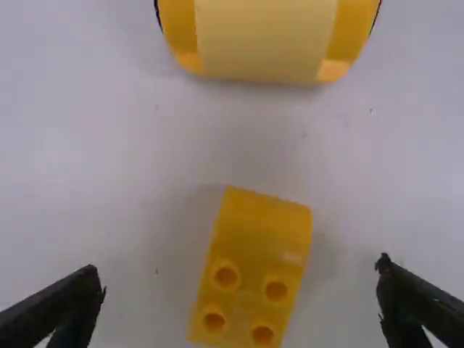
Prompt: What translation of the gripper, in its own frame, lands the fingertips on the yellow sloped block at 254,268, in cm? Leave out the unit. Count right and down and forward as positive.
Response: (+0.4, -1.2, -0.8)

